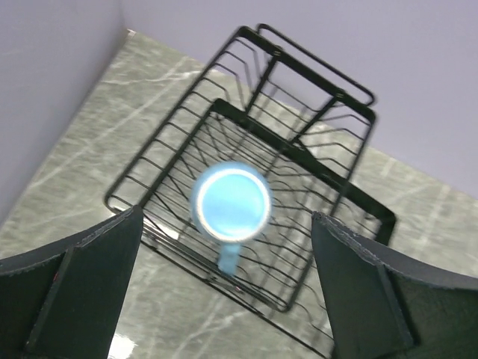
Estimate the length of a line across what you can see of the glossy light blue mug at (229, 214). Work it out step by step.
Physical span ≈ 6.4 cm
Edges: (192, 189), (258, 233)
Span in the image = √((258 - 192)² + (233 - 189)²) = 79 px
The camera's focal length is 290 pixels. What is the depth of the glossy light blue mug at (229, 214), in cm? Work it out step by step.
Distance from the camera = focal length × physical span / span in the image = 290 × 6.4 / 79 = 23.5 cm
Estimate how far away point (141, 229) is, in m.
0.15
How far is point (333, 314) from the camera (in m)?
0.11
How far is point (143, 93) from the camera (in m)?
0.56
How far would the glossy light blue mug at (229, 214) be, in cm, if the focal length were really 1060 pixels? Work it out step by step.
Distance from the camera = focal length × physical span / span in the image = 1060 × 6.4 / 79 = 85.9 cm
